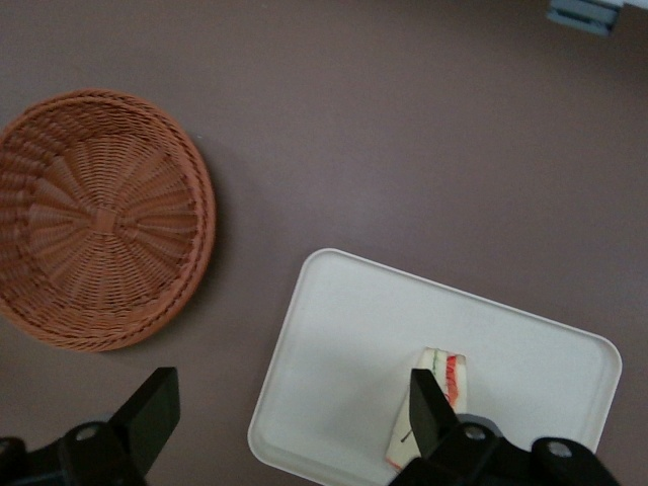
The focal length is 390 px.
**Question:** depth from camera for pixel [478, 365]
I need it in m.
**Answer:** 0.456 meters.

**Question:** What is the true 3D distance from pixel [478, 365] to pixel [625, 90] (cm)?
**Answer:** 36.5 centimeters.

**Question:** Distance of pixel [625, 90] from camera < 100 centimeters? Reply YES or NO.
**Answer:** YES.

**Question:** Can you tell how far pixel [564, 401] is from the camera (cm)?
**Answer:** 44.8 centimeters.

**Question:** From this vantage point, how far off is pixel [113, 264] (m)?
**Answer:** 0.475 meters.

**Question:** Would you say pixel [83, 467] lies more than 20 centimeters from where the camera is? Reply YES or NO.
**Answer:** NO.

